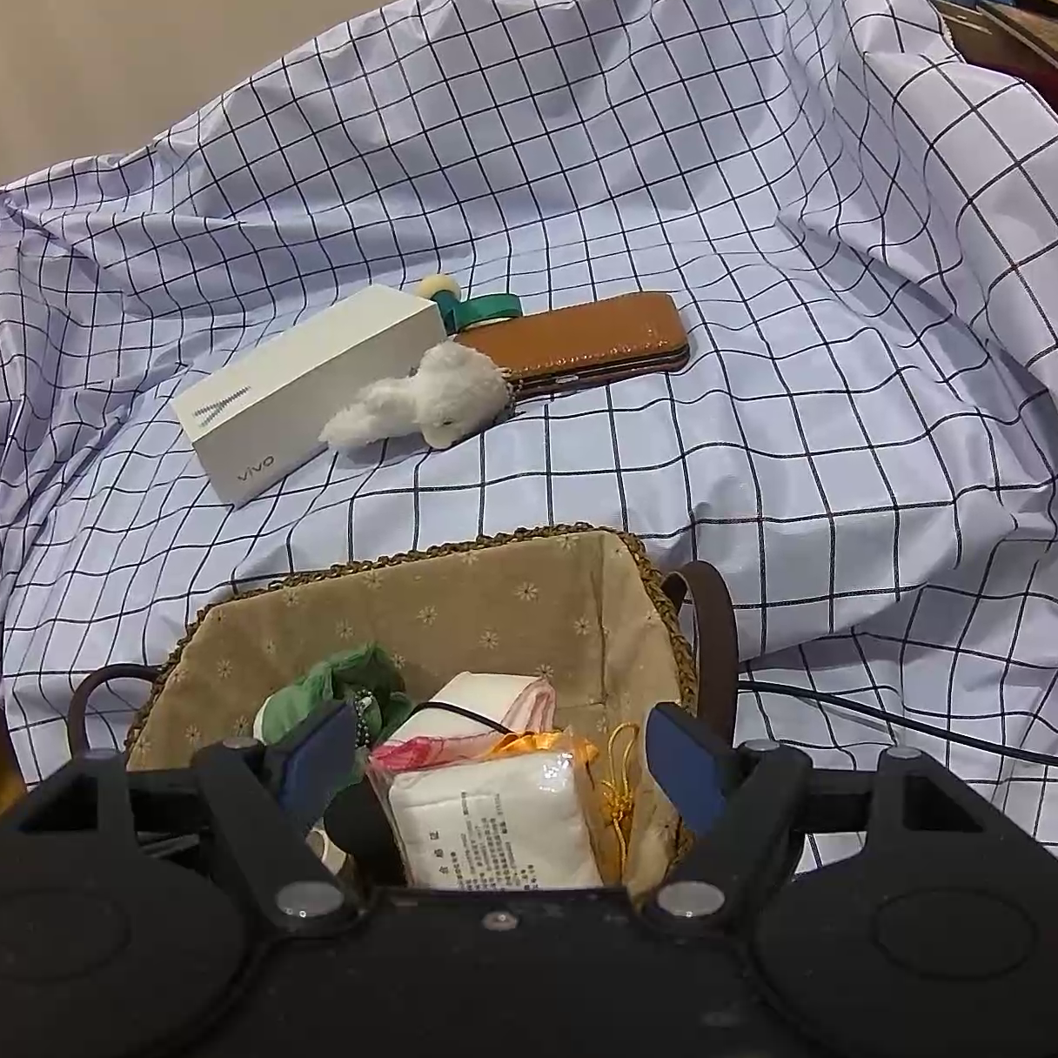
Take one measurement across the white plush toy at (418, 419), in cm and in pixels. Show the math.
Actual size: about 4.6 cm
Endpoints: (394, 378), (437, 449)
Size in the image = sqrt((437 - 394)^2 + (449 - 378)^2) = 83 px
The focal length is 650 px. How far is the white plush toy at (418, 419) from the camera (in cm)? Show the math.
Distance = focal length * actual size / size in the image = 650 * 4.6 / 83 = 36.0 cm
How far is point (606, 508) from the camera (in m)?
0.312
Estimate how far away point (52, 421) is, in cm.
49.1
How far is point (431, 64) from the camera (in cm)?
46.7
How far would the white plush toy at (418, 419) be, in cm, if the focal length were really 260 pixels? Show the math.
Distance = focal length * actual size / size in the image = 260 * 4.6 / 83 = 14.4 cm
